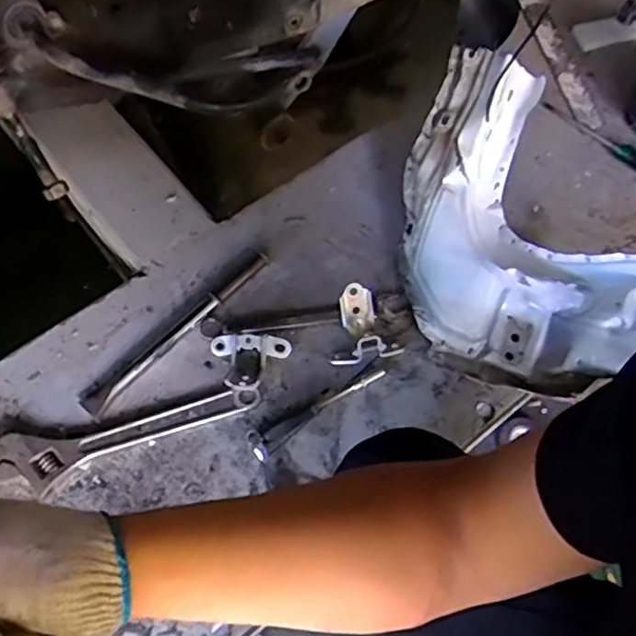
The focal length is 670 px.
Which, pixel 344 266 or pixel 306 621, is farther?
pixel 344 266

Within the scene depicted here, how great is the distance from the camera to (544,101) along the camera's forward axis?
1.132 meters

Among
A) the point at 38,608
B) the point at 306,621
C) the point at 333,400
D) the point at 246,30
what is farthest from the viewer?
the point at 333,400

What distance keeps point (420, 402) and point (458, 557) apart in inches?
19.24

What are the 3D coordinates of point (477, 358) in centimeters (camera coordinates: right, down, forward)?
(22.1, 5.6, 91.9)

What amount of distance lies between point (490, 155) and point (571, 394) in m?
0.387

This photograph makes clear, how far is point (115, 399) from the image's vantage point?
3.022 feet

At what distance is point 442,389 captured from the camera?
0.911 meters

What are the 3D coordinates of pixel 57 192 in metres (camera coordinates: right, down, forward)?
(-0.268, -0.129, 0.695)

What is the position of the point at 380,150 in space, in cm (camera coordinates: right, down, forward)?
(10.3, -27.4, 109.7)

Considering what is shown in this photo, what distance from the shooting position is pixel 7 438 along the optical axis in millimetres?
848

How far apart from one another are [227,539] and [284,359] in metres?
0.531

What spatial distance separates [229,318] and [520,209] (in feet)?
1.608

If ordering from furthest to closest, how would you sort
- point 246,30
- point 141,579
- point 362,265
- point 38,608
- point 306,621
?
1. point 362,265
2. point 246,30
3. point 306,621
4. point 141,579
5. point 38,608

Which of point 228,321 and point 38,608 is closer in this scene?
point 38,608

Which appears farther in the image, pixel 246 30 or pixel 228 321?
pixel 228 321

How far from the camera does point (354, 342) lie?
949mm

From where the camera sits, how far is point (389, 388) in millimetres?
910

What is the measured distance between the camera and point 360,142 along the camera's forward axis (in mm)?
1128

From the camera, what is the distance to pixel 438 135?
1.008 metres

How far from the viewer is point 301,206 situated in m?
1.063

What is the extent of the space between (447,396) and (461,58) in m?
0.509

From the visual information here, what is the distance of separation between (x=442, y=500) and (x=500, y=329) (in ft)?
1.772
